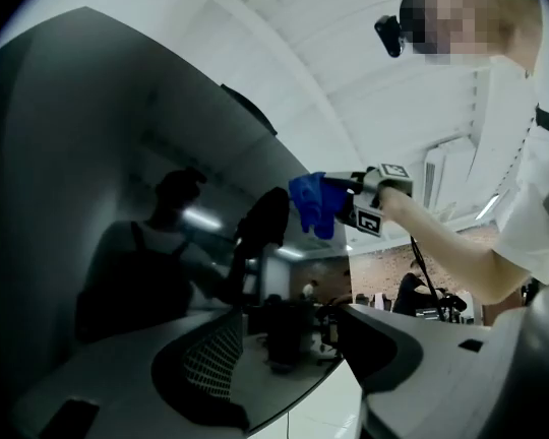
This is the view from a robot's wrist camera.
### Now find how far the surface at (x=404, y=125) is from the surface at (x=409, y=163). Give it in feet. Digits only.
2.2

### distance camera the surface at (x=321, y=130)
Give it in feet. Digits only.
5.0

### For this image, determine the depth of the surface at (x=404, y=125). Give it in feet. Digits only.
4.1

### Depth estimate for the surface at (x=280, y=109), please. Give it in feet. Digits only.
4.5

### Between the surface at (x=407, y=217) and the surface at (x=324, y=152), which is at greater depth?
surface at (x=324, y=152)

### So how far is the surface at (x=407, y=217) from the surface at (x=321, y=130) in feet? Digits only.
5.5

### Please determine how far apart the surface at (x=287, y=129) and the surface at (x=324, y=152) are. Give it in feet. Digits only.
1.9

